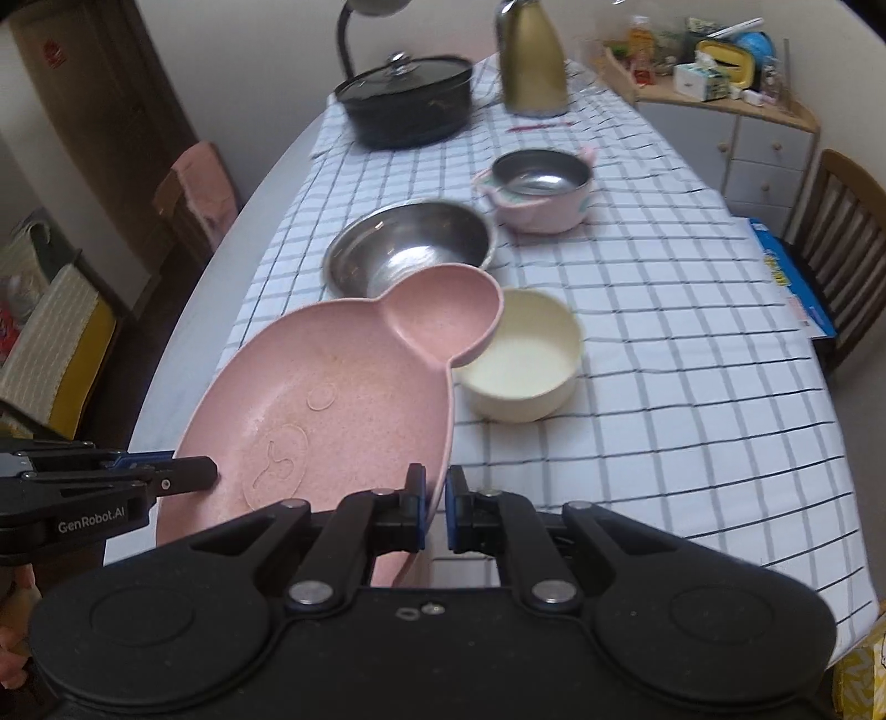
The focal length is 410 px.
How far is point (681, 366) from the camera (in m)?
0.34
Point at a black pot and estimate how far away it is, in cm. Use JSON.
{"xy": [404, 103], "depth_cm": 58.0}
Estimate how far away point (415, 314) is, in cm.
19.8
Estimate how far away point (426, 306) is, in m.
0.20
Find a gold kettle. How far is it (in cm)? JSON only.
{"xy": [530, 51], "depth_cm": 57.1}
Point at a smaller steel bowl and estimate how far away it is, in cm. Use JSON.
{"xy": [404, 238], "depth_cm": 47.9}
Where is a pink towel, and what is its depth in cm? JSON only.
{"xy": [201, 173], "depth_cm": 100.5}
